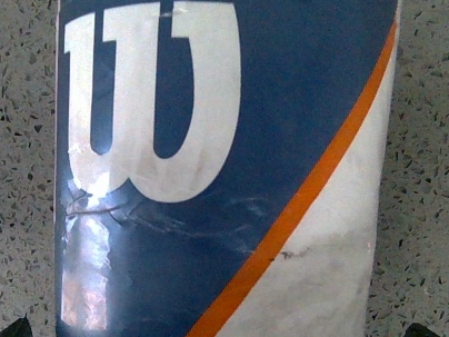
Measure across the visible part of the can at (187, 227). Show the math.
Actual size ≈ 5.8 cm
Edge pixels: (54, 226), (374, 230)
Size in pixels = √((374 - 54)² + (230 - 226)²) = 320 px
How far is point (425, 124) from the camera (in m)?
0.129
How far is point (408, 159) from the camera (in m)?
0.131
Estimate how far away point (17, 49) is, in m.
0.139
